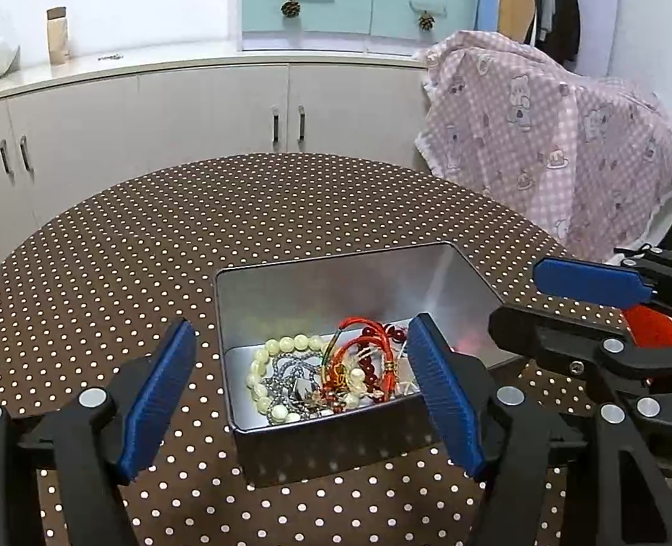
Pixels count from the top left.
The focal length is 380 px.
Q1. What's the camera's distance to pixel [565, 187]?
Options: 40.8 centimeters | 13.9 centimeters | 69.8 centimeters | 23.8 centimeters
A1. 69.8 centimeters

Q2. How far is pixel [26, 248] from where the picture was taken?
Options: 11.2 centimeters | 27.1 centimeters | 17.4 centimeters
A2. 27.1 centimeters

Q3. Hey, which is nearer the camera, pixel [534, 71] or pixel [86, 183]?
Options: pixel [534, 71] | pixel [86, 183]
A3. pixel [534, 71]

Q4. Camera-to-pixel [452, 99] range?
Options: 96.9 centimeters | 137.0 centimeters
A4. 96.9 centimeters

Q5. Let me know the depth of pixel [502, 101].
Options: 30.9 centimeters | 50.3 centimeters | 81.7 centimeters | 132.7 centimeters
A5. 81.7 centimeters

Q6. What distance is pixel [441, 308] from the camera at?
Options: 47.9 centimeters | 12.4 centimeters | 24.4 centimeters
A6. 24.4 centimeters

